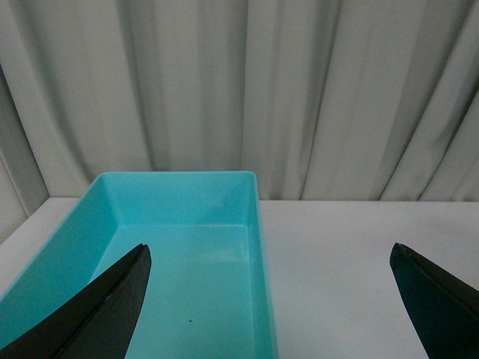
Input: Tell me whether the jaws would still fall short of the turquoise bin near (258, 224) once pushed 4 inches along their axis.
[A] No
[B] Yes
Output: B
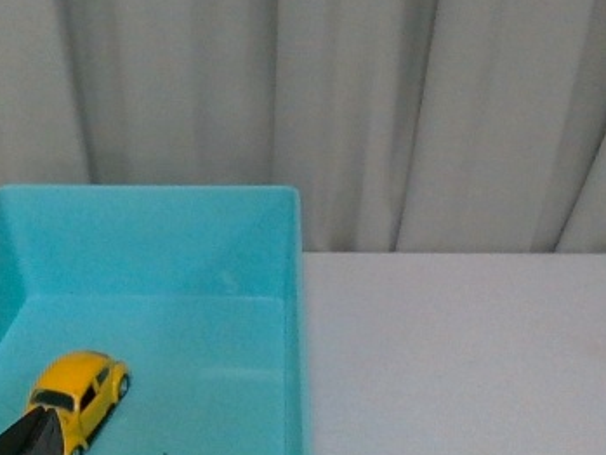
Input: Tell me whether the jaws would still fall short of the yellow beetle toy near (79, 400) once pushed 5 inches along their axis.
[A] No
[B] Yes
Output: B
